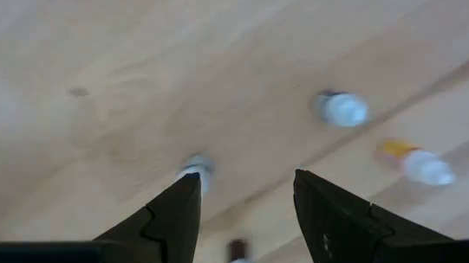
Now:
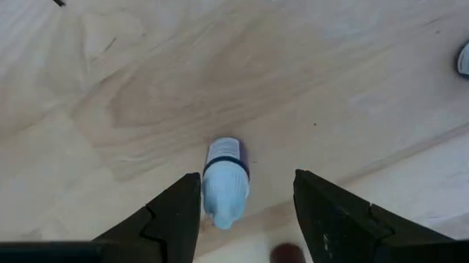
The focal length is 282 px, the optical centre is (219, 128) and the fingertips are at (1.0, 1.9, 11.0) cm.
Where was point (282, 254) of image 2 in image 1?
[231, 249]
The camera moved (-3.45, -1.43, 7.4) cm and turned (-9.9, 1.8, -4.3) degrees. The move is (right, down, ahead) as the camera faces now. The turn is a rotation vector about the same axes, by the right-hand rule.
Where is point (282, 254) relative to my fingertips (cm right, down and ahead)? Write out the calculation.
In image 1: (231, 249)
Lens distortion: small
With the camera's turn undone = (231, 249) rotated by (9.9, -1.8, 4.3) degrees = (215, 195)
Parallax in x = 215 - 282 = -67 px
Pixels from centre = 215 - 219 = -4 px
Depth = (focal length * move right - pixels from centre * move ahead) / parallax = (282 * (-3.45) - (-4) * 7.4) / (-67) = (-972.9 - (-29.6)) / (-67) = -943.3 / (-67) = 14.1 cm
Right of the camera = (x - centre x) * depth / focal length = (282 - 219) * 14.1 / 282 = 3.1 cm
Down from the camera = (y - centre y) * depth / focal length = (254 - 128) * 14.1 / 282 = 6.3 cm
From the fingertips = (right, down, depth) - fingertips = (3.1, 6.3, 14.1) - (1.0, 1.9, 11.0) = (2.1, 4.4, 3.1) cm
Between the fingers? no
